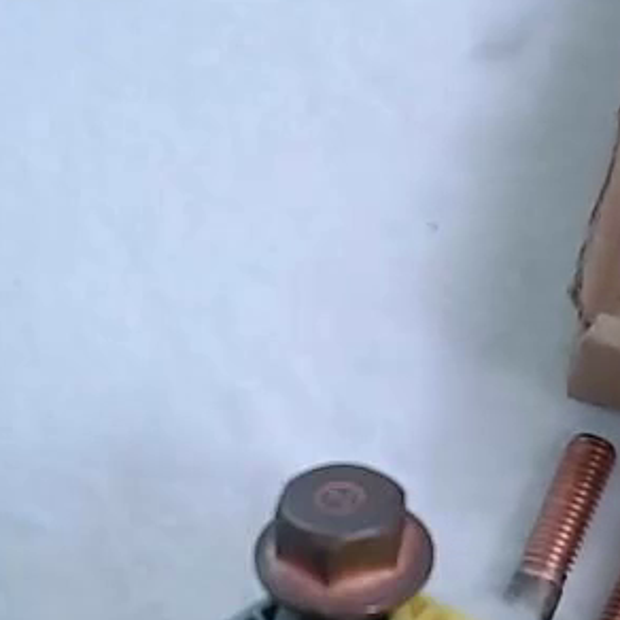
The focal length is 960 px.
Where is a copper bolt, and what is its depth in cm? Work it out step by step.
Position in the image: (584, 463)
Edges: (529, 603), (596, 437)
Size in pixels = sqrt((596 - 529)^2 + (603 - 437)^2) = 179 px
Actual size: about 3.4 cm
Distance from the camera = focal length * actual size / size in pixels = 960 * 3.4 / 179 = 18.2 cm
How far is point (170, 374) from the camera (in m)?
0.199
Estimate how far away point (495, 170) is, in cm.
20.2
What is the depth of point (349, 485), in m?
0.115
